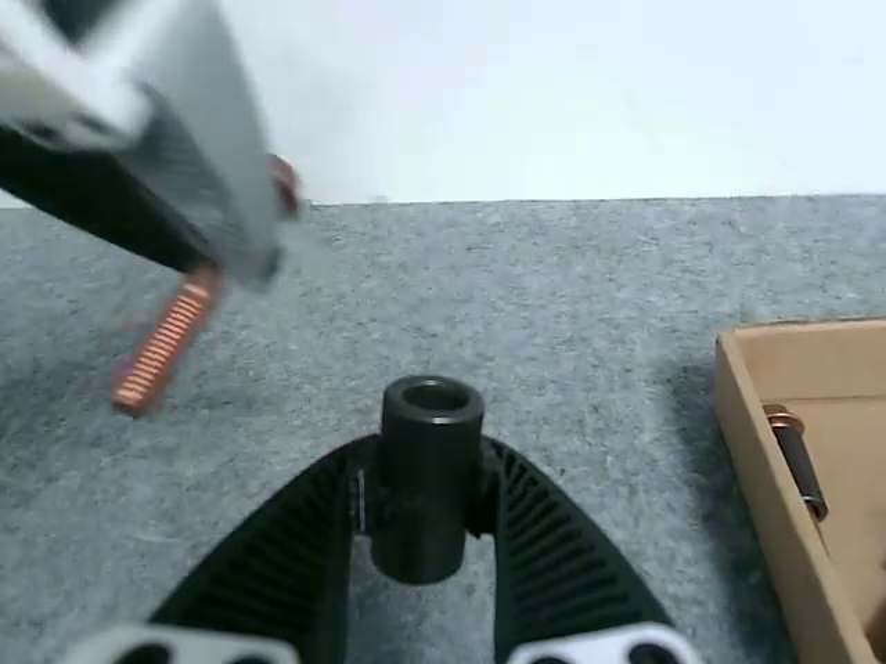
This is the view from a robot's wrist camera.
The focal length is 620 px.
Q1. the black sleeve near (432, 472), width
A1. About 2.2 centimetres

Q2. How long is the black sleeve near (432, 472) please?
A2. About 4.0 centimetres

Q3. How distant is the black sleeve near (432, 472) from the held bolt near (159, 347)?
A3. About 6.3 centimetres

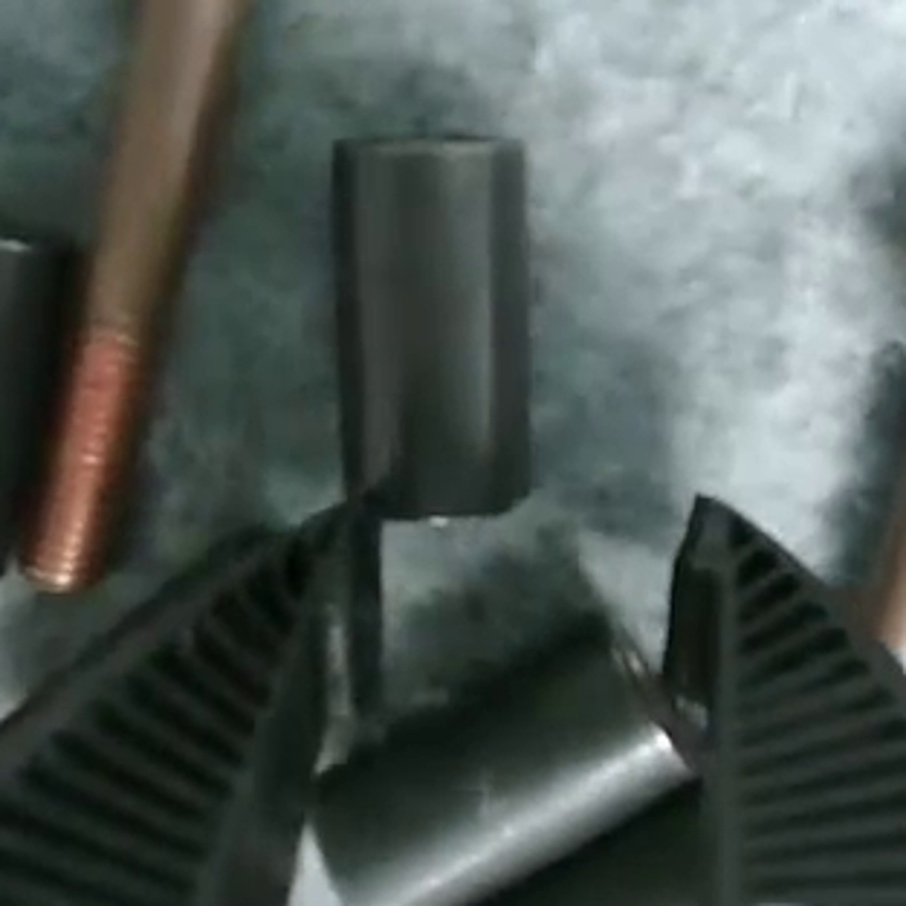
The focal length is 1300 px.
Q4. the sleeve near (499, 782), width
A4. About 1.6 centimetres

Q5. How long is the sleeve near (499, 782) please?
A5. About 3.2 centimetres

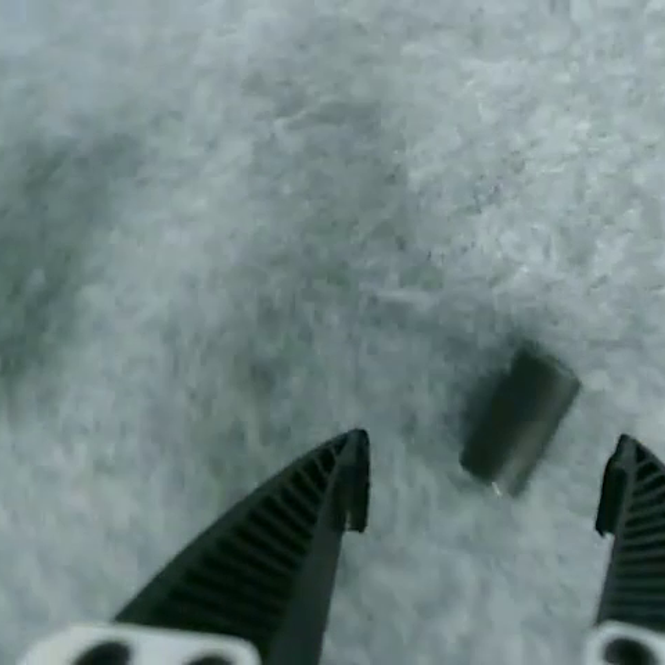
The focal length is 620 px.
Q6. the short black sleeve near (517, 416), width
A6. About 1.7 centimetres

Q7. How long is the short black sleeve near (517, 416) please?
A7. About 3.4 centimetres

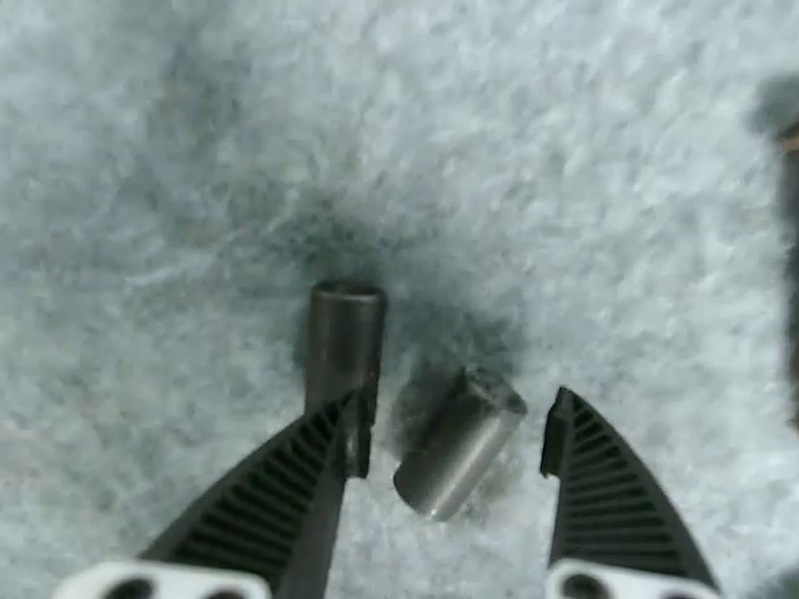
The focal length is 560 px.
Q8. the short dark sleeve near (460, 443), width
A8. About 1.7 centimetres

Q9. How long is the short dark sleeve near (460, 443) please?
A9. About 3.6 centimetres

